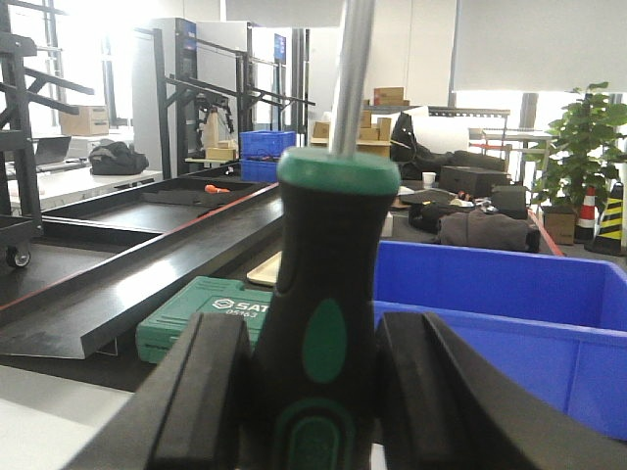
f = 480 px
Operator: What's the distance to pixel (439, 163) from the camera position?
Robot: 111 in from the camera.
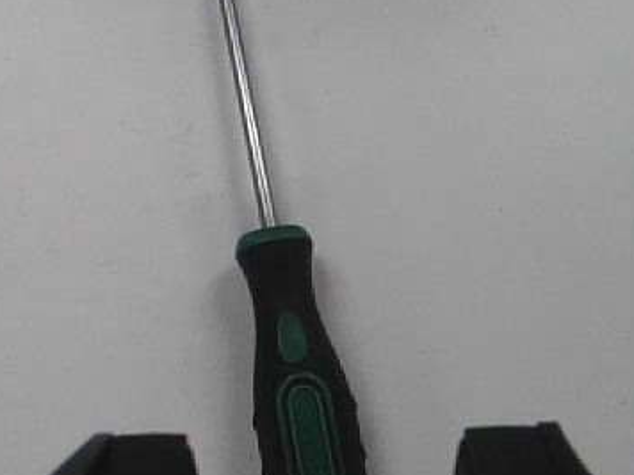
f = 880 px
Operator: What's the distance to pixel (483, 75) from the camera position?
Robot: 13 in from the camera.
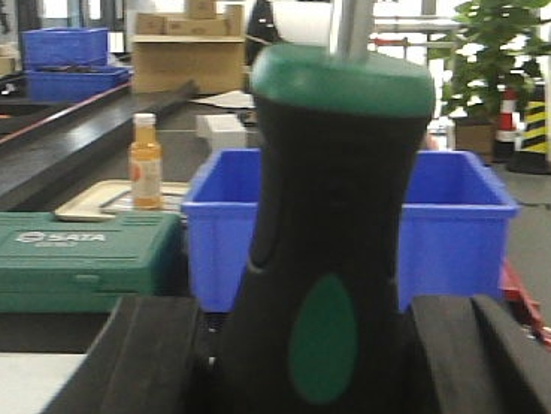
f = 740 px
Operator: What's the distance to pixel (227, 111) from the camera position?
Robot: 103 in from the camera.
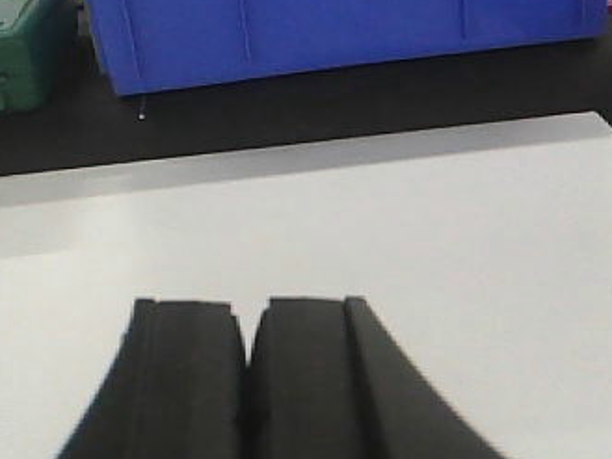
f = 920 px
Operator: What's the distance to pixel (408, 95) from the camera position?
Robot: 31 in from the camera.
